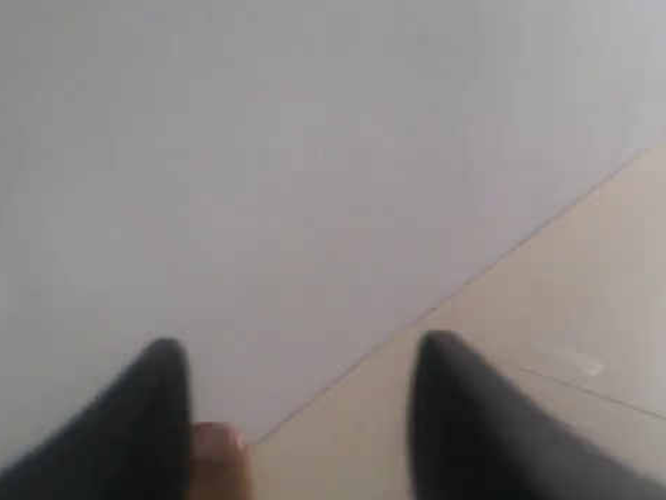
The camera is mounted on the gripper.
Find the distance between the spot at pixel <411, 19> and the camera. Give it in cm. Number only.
67.4
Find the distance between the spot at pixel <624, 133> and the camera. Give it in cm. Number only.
123.5
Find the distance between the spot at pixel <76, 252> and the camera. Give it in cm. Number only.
45.3
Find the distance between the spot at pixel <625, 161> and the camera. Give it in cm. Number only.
129.0
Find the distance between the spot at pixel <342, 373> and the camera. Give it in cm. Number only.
75.0
